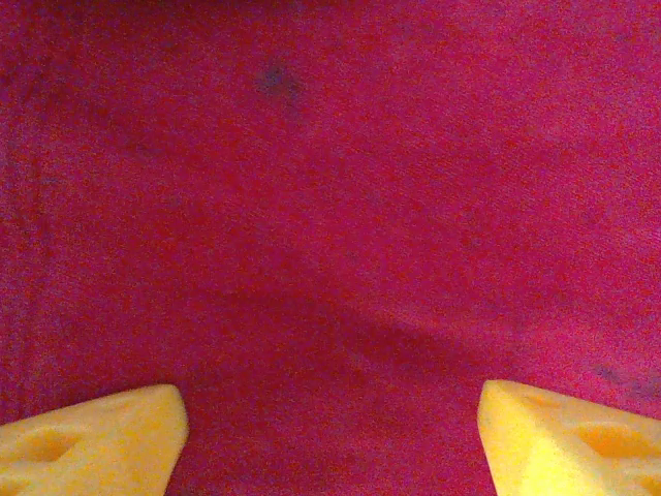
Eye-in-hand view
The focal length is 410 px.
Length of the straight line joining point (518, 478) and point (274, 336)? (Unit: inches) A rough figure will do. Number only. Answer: 2
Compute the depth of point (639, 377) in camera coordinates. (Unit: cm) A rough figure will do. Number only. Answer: 11
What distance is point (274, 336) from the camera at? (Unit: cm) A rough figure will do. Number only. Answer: 9
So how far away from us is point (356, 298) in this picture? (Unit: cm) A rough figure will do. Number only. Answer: 9
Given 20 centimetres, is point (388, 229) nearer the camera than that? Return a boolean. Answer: True
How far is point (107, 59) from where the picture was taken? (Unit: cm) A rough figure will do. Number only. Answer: 7
